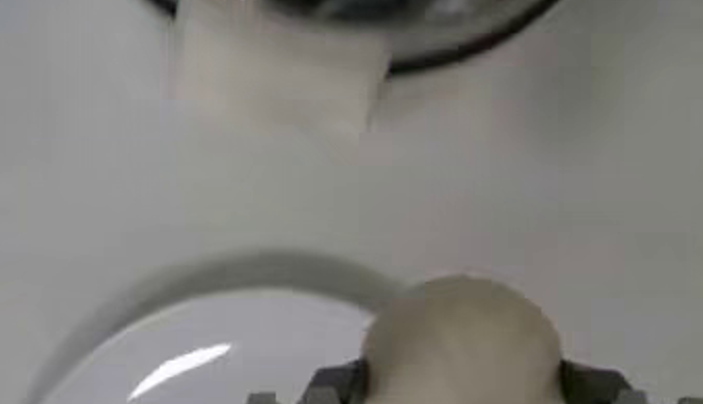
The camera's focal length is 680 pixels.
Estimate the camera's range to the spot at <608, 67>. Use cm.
50 cm
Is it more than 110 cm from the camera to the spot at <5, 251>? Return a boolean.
false
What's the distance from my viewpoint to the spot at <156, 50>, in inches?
19 in
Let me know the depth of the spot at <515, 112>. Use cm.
49 cm
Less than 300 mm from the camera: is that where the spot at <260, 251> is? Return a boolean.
false
